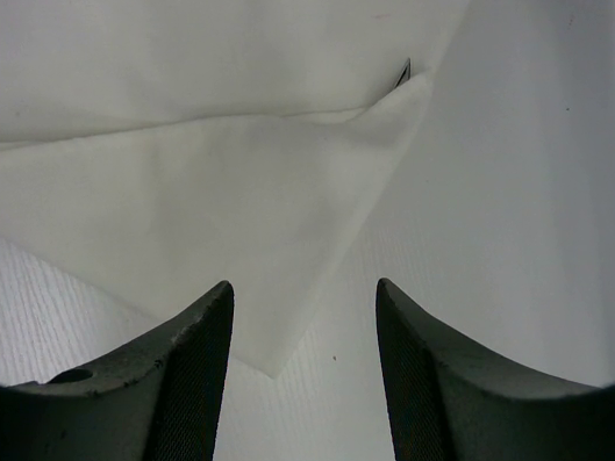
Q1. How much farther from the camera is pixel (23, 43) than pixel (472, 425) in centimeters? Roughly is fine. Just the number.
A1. 17

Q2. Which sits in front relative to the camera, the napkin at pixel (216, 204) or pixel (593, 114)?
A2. napkin at pixel (216, 204)

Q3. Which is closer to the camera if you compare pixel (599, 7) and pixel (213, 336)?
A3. pixel (213, 336)

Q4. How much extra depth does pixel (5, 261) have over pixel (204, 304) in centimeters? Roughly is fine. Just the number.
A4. 12

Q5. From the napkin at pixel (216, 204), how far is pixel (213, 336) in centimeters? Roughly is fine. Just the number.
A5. 17

